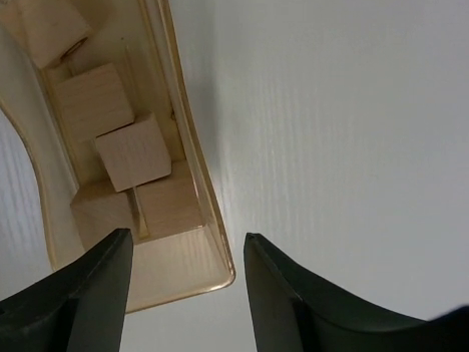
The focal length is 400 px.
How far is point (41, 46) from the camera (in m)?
0.172
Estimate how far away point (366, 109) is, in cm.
22.9
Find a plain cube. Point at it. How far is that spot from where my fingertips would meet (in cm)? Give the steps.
Where the fingertips would meet: at (184, 245), depth: about 14.9 cm
Plain cube: at (134, 152), depth: about 19.5 cm
Forward = object depth - fingertip depth = 19.5 - 14.9 = 4.6 cm
Right of the fingertips: about -2.5 cm
Down from the fingertips: about -3.9 cm
Total distance = sqrt(forward^2 + right^2 + down^2) = sqrt(4.6^2 + (-2.5)^2 + (-3.9)^2) = 6.5 cm
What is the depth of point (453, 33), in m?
0.220
